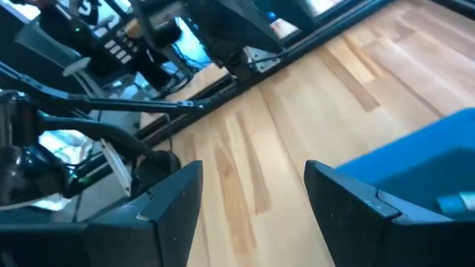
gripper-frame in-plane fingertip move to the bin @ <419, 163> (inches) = right: 9 / down: 4
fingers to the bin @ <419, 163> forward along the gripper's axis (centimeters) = 18
